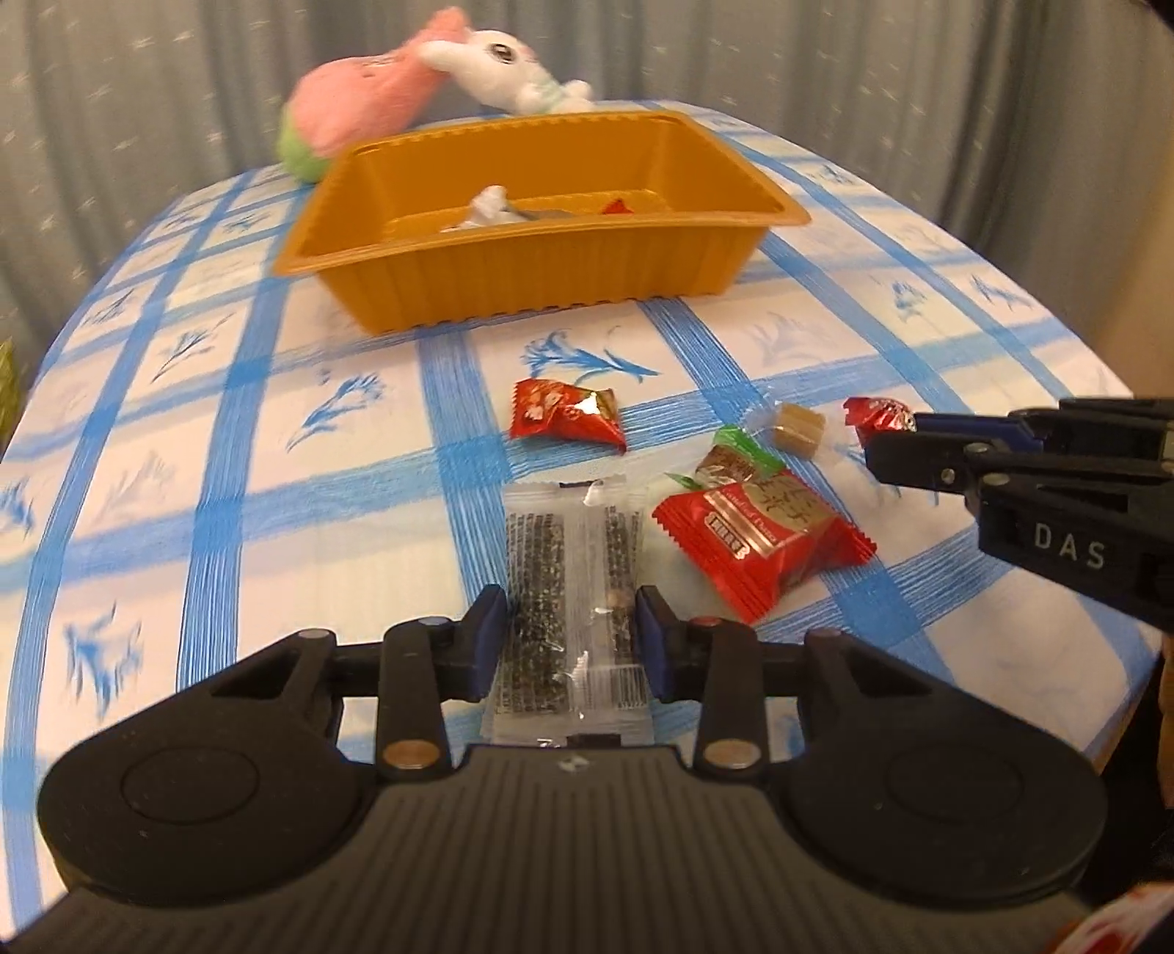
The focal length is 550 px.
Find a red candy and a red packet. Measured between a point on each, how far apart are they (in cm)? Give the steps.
Red candy: at (870, 415), depth ~ 17.2 cm
Red packet: at (552, 409), depth ~ 21.4 cm
Offset in the image plane ~ 11.3 cm
Depth offset = 21.4 - 17.2 = 4.2 cm
Distance = sqrt(offset in the image plane**2 + depth offset**2) = sqrt(11.3**2 + 4.2**2) = 12.1 cm
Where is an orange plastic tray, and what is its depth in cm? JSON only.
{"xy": [376, 260], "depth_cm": 23.3}
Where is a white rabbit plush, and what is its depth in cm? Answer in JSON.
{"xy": [495, 67], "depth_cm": 42.8}
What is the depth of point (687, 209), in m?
0.36
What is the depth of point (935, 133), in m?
0.82
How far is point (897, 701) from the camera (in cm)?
6.3
